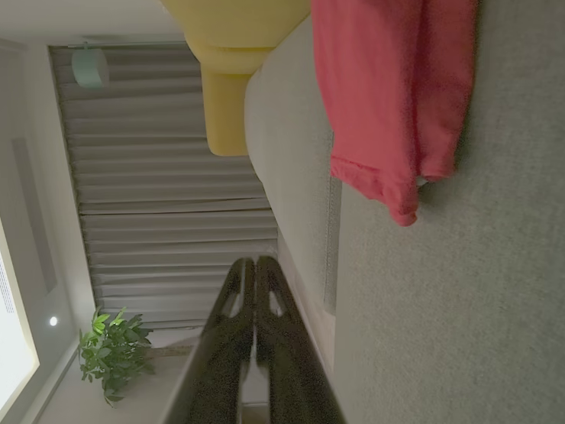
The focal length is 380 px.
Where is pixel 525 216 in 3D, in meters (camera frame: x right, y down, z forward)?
(0.092, 0.002, 0.149)

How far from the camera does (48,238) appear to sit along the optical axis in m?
3.614

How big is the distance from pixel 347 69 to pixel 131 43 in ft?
11.976

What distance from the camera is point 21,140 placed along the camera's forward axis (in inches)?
126.70

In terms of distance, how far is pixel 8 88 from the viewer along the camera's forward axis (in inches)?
119.02

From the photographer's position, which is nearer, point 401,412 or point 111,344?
point 401,412

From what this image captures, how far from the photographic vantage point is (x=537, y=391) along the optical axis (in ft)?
0.465

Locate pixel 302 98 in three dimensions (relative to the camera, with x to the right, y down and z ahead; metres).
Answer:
(0.034, -0.197, 0.679)

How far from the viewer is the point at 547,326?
13.8cm

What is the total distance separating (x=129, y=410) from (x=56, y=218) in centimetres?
200.5

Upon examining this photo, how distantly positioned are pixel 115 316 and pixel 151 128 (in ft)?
6.242

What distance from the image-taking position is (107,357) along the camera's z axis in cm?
308.4

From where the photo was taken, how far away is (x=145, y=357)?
346.1 centimetres

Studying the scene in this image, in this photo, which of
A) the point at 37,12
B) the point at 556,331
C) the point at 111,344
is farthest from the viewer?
the point at 111,344

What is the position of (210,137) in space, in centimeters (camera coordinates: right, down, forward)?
(-57.8, -58.9, 300.9)

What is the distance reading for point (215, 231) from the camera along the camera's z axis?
393.1 centimetres

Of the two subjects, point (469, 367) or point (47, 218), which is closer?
point (469, 367)

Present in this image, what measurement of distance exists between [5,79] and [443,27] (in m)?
3.841

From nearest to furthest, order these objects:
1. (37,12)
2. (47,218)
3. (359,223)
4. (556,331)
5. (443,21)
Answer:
(556,331) < (443,21) < (359,223) < (37,12) < (47,218)

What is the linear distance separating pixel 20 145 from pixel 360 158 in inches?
151.64

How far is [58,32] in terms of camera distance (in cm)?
271.0

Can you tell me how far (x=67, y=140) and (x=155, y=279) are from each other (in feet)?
5.465
